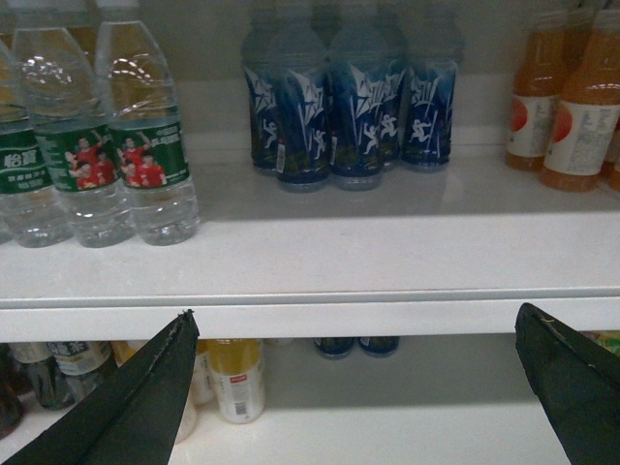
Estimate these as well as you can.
Relative to the camera, the point at column 44, row 233 sits at a depth of 15.1 inches.
Relative to the camera, the white shelf near column 388, row 253 sits at a depth of 14.3 inches.
Relative to the camera, the point at column 190, row 178 sits at a depth of 15.0 inches.
Relative to the camera, the point at column 311, row 280 sits at a depth of 13.0 inches.
Relative to the camera, the point at column 41, row 69 sits at a depth of 12.2 inches.
Relative to the camera, the point at column 116, row 429 sits at a depth of 2.5 inches.
